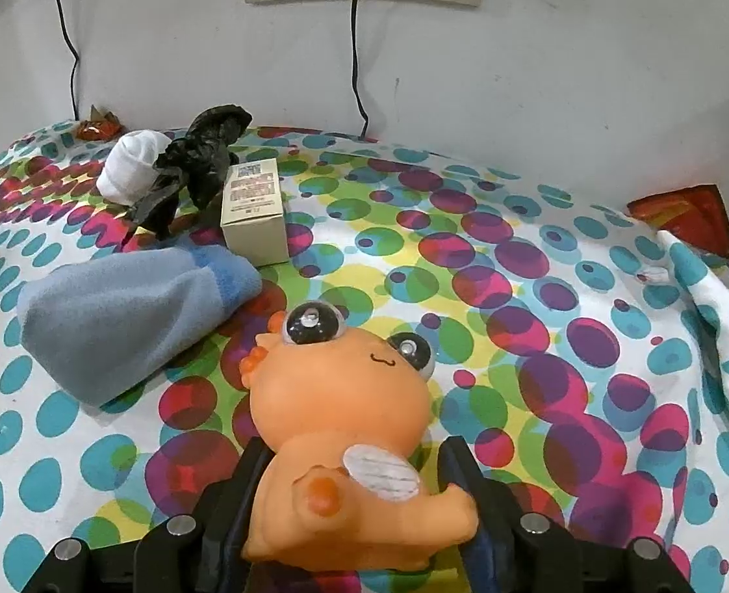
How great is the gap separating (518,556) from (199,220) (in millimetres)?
223

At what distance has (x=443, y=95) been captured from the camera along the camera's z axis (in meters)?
0.248

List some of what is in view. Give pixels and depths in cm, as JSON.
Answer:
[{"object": "black bag", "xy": [194, 165], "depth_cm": 17.3}, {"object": "orange toy", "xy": [350, 425], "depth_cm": 9.1}, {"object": "small box", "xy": [256, 217], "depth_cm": 16.9}, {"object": "sock ball", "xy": [132, 165], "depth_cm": 21.3}, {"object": "blue sock", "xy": [123, 321], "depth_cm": 11.6}]

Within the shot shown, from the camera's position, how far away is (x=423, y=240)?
201 mm

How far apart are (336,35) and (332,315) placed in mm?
239

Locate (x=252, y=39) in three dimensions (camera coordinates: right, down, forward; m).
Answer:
(-0.085, -0.207, 0.261)

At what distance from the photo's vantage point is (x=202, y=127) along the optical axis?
0.697 feet

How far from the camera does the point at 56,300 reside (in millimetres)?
99

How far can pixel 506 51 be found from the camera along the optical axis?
0.210 meters

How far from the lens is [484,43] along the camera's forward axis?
0.697 ft

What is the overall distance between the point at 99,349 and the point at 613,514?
177mm

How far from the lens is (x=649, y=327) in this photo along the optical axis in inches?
6.35

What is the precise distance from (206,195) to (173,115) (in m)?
0.226

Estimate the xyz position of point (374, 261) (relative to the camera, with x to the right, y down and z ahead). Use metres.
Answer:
(0.005, -0.017, 0.189)

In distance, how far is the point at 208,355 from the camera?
0.149m

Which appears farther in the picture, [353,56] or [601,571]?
[353,56]

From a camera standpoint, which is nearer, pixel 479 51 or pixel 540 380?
pixel 540 380

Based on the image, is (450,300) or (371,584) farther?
(450,300)
